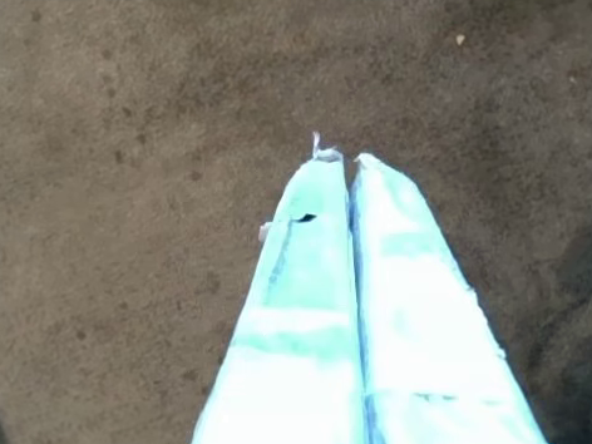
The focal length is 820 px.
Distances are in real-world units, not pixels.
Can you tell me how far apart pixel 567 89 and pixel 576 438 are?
0.830 feet

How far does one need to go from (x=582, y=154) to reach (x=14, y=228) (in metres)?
0.405

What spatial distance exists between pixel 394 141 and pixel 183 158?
5.83 inches

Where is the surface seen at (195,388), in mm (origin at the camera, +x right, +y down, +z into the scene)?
(-74, 122, 592)

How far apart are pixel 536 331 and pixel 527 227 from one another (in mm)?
76

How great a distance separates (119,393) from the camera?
59.5cm

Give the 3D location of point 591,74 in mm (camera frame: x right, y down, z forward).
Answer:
(202, -101, 564)

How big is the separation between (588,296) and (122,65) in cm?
36.8

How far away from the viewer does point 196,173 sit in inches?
22.55

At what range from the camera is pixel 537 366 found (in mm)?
592

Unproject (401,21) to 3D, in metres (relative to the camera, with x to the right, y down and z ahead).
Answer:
(0.072, -0.136, 0.559)

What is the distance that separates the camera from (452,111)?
1.861 feet

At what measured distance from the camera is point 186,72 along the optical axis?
56.3 centimetres

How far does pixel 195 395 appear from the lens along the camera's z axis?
594 millimetres

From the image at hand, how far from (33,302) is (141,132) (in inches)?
5.83

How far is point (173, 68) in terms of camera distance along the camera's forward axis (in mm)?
563

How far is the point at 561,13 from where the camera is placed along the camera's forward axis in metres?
0.558

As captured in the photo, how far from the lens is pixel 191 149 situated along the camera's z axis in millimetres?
570
